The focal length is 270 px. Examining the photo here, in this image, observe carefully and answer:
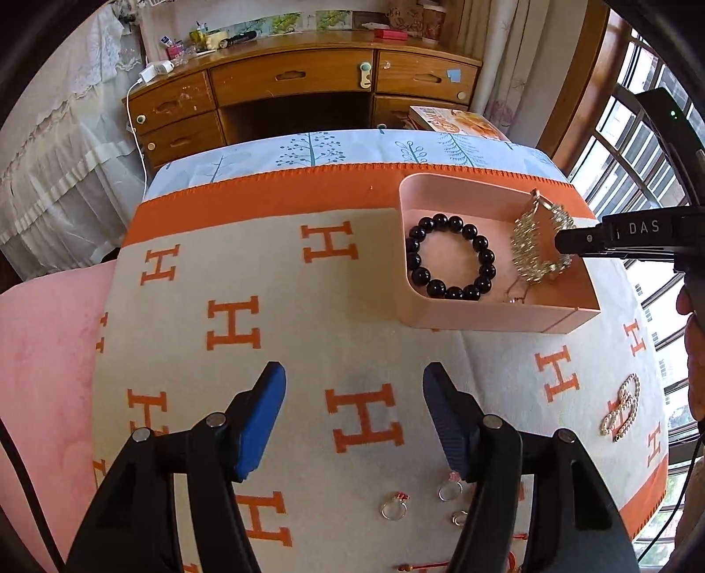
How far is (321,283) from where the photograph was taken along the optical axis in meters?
0.215

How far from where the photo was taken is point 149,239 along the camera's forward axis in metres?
0.236

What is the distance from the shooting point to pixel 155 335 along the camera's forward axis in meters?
0.188

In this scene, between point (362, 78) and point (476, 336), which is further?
point (362, 78)

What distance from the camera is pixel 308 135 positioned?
32.4 cm

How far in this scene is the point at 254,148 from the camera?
1.026 ft

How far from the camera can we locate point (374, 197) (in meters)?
0.261

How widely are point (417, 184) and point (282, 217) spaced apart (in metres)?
0.130

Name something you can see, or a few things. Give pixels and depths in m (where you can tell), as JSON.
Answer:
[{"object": "orange-and-cream blanket", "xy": [265, 273], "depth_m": 0.218}, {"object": "wooden desk", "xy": [300, 84], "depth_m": 0.612}, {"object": "gold rhinestone hair clip", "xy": [536, 247]}, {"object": "pink tray", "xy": [485, 315], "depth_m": 0.172}, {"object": "blue cloth", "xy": [353, 146], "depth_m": 0.311}, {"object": "black bead bracelet", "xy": [450, 256]}]

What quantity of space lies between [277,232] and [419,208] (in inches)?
5.44

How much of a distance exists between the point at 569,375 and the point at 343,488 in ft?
0.693

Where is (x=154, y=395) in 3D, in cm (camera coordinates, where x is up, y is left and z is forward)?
(-7.7, 15.7, 16.6)

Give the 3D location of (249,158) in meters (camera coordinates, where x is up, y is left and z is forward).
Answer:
(0.183, 0.131, 0.300)

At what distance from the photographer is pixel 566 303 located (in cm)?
19.8

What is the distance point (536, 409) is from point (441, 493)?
3.92 inches

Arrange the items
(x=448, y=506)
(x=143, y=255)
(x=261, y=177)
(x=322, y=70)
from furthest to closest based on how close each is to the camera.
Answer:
1. (x=322, y=70)
2. (x=261, y=177)
3. (x=143, y=255)
4. (x=448, y=506)

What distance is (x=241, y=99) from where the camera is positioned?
62.2cm

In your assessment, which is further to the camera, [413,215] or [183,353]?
[413,215]
